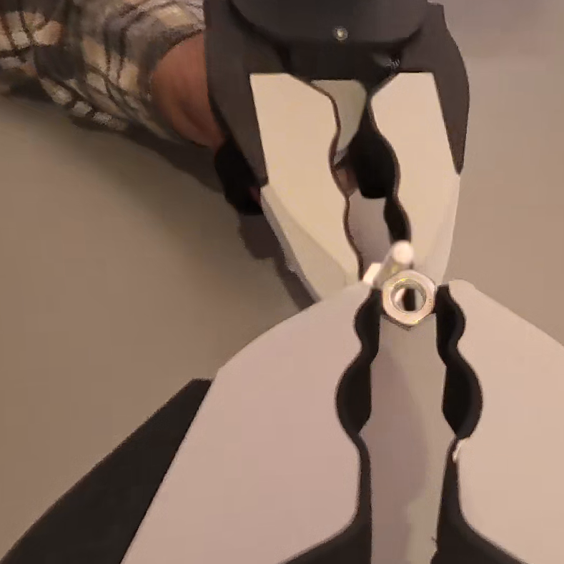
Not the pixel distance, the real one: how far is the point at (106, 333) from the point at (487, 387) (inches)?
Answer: 10.3 inches
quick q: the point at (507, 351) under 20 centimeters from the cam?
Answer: yes
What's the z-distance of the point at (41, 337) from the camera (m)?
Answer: 0.324 meters
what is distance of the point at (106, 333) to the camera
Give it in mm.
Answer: 321 millimeters
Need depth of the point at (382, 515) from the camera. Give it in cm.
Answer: 26.7 centimeters
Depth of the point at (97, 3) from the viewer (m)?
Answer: 0.305 meters
